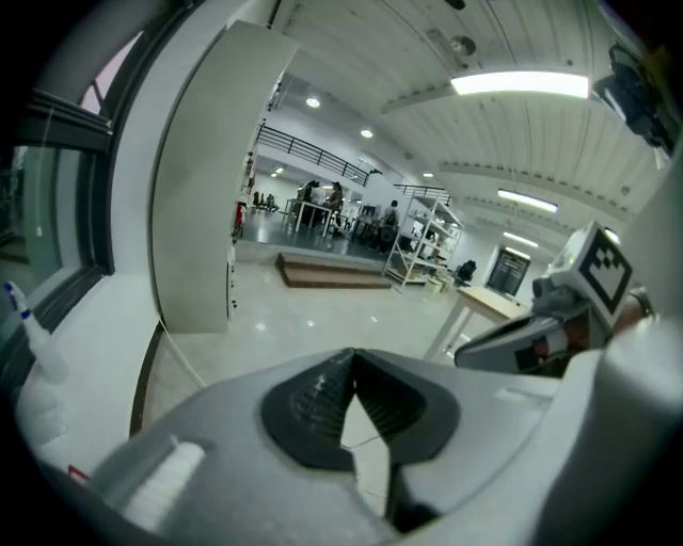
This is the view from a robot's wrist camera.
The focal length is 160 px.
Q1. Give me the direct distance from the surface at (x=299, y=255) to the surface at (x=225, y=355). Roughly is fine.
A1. 162 cm.

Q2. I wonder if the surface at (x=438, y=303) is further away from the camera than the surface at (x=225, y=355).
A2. Yep.

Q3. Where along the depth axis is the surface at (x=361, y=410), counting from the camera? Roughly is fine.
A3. 66 cm.

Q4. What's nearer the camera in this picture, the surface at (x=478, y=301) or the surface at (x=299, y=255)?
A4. The surface at (x=478, y=301).

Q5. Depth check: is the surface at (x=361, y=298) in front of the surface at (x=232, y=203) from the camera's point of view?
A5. Nope.

